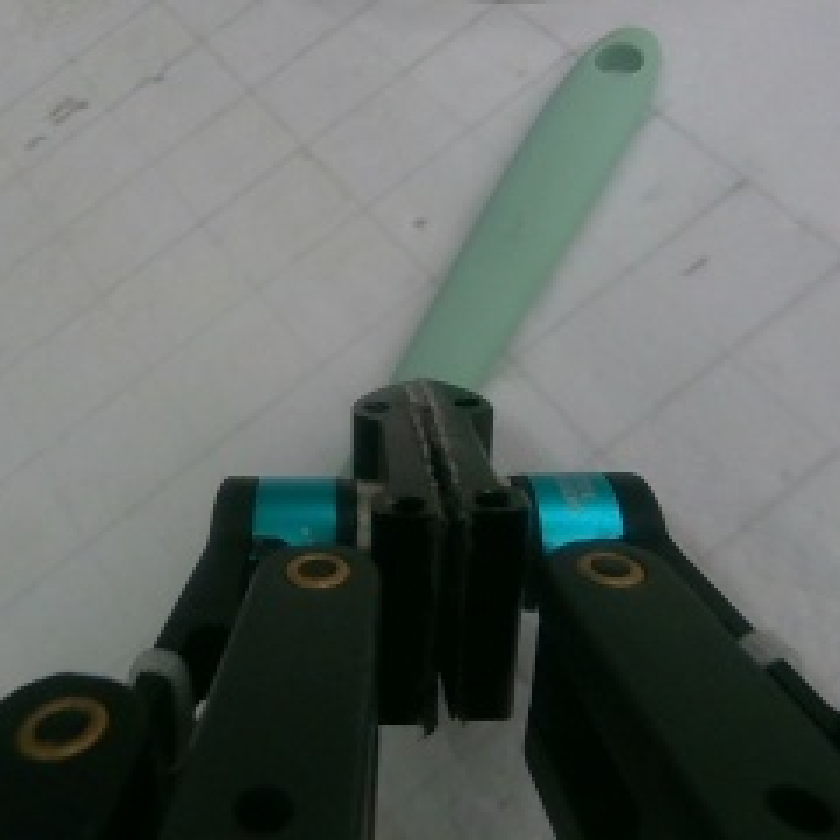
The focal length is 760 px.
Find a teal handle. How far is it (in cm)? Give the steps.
Location: (561, 169)
Edges: (494, 190), (572, 236)
Apparent size = √((572 - 494)² + (236 - 190)²) = 91 px
Actual size ≈ 1.5 cm
Depth = focal length × actual size / apparent size = 760 × 1.5 / 91 = 12.5 cm
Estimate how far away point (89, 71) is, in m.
0.16
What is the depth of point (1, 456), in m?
0.13
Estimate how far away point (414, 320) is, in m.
0.12
